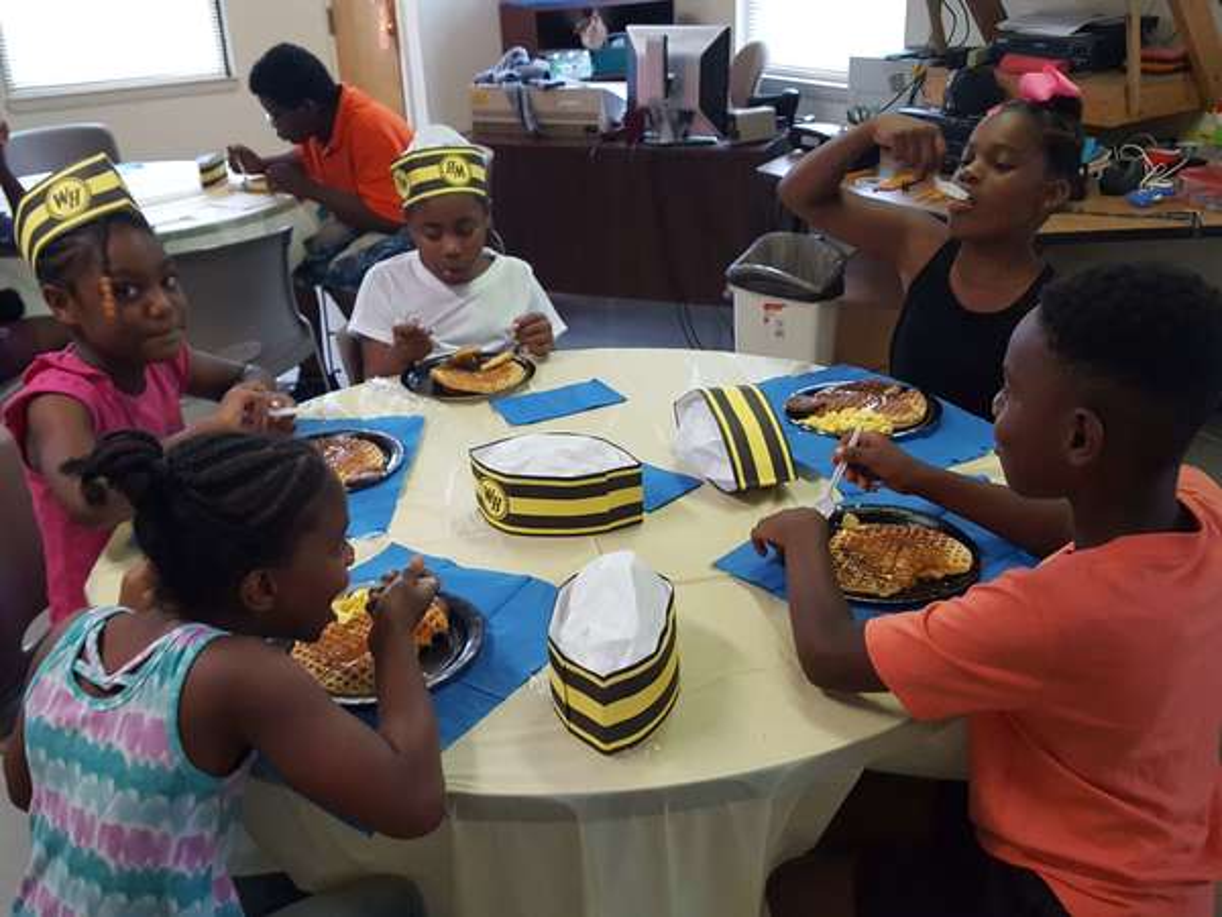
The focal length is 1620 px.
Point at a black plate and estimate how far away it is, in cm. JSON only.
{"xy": [899, 435], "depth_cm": 228.7}
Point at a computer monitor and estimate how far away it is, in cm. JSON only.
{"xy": [681, 80], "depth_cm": 452.3}
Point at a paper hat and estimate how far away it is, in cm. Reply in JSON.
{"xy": [614, 653], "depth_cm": 171.7}
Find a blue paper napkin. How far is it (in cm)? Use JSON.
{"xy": [774, 569], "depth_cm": 198.2}
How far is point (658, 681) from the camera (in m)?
1.739
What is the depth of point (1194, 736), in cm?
173.0
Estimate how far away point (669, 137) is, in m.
4.669
